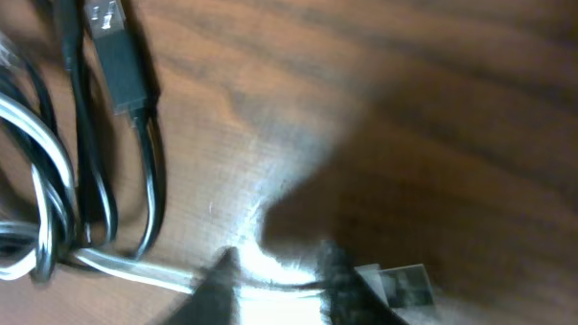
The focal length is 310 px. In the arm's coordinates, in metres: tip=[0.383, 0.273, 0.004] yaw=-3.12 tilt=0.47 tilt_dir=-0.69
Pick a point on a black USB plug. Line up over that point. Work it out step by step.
Black USB plug: at (119, 56)
Going straight down, the gripper lands at: (285, 263)
Offset right in the image ≈ -0.059 m
Offset up in the image ≈ 0.071 m
Image right, in the arm's axes = (cos(yaw), sin(yaw)) = (cos(-3.12), sin(-3.12)) = (-1.000, -0.022)
Image up, in the arm's axes = (-sin(yaw), cos(yaw)) = (0.022, -1.000)
Move = offset right × image right + offset up × image up = -0.059 × (-1.000, -0.022) + 0.071 × (0.022, -1.000) = (0.061, -0.070) m
Goal = tip + move = (0.383, 0.273) + (0.061, -0.070) = (0.444, 0.203) m
Length of the move = √(0.061² + (-0.070)²) = 0.093 m
Lined up to begin with (within 0.02 m)? 0.093 ≥ 0.02, so no
